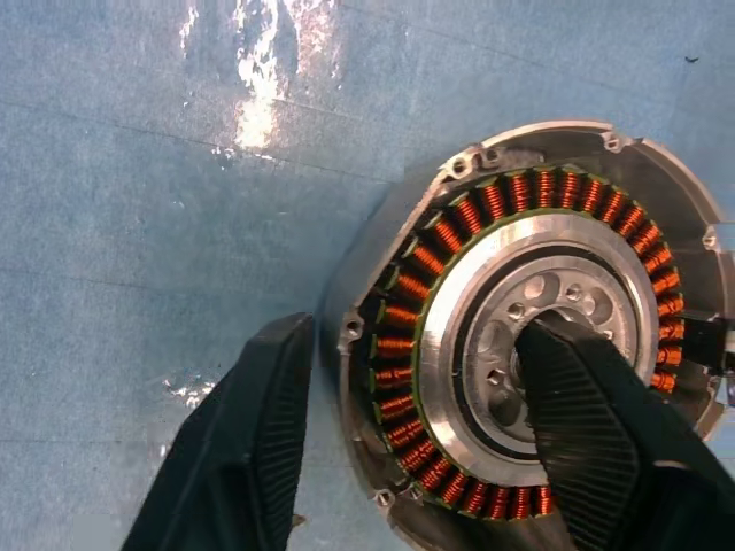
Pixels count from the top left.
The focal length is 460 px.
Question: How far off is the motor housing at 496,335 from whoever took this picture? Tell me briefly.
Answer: About 9.7 cm from the camera.

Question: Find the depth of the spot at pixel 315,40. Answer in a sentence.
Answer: I'd say 10.7 cm.

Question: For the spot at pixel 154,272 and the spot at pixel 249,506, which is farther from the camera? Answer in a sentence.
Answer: The spot at pixel 154,272 is more distant.

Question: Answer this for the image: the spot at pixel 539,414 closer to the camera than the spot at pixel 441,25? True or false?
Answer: True

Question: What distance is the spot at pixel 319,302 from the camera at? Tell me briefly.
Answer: Roughly 11.5 cm.

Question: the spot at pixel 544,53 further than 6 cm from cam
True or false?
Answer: True

